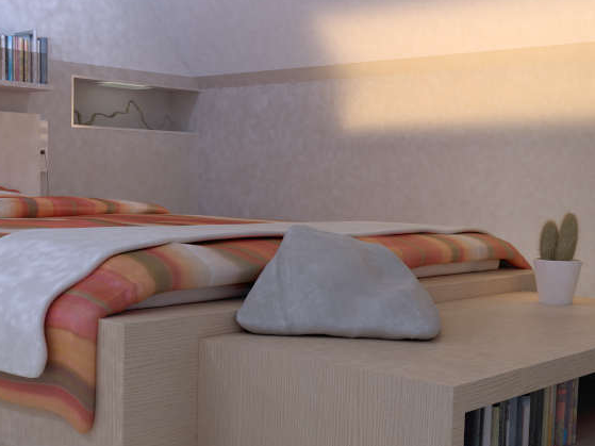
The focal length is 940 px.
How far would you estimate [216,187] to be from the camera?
6.11 metres

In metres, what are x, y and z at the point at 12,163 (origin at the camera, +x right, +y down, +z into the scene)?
(-1.54, -0.32, 5.01)

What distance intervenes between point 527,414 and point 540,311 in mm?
722

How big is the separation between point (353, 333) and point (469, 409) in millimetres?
458

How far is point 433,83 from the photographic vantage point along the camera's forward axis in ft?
16.6

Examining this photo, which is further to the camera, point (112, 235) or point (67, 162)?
point (67, 162)

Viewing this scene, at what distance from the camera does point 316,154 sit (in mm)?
5567

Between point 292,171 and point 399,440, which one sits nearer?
point 399,440

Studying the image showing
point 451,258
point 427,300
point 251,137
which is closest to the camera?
point 427,300

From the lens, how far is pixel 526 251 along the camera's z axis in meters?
4.72

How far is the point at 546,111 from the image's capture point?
15.3 feet

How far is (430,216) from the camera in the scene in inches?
200

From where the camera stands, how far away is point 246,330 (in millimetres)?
2187

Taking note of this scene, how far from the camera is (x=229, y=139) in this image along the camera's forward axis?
6.02 meters

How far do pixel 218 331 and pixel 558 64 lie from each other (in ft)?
9.94

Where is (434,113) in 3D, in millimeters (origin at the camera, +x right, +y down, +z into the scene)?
(716, -572, 5046)

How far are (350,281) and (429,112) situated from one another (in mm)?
3000

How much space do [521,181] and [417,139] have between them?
2.10 ft

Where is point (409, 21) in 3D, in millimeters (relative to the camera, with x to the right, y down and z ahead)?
(562, -1016, 4884)

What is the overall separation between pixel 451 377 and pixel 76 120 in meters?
4.48

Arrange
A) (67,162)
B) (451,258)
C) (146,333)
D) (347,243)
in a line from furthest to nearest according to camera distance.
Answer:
1. (67,162)
2. (451,258)
3. (347,243)
4. (146,333)

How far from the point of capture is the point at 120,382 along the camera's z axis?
6.29 feet

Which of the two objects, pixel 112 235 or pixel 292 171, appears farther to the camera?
pixel 292 171
